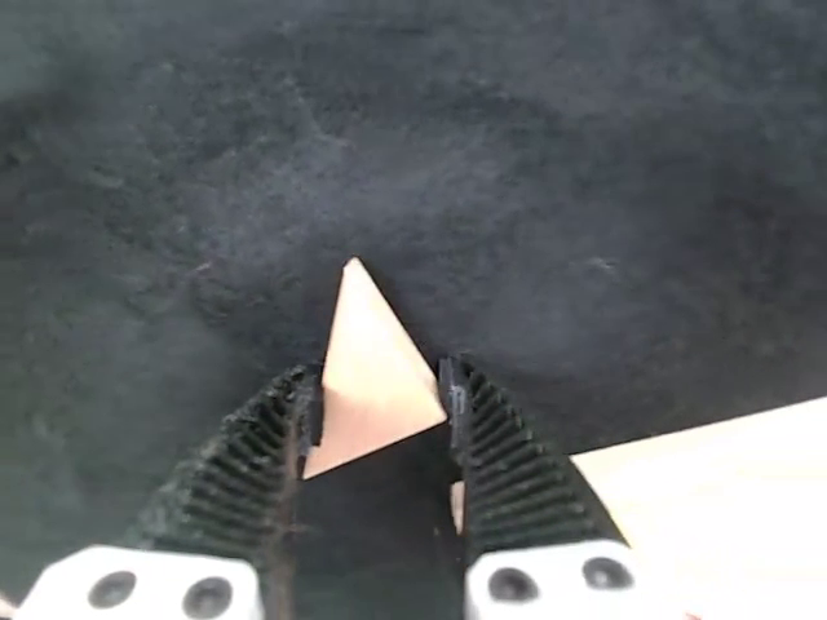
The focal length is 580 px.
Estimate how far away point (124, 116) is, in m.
0.100
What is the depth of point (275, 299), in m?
0.113
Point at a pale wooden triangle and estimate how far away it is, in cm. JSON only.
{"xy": [377, 380], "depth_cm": 11.7}
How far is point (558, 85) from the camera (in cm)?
9.3
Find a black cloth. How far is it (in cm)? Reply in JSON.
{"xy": [575, 186], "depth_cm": 10.0}
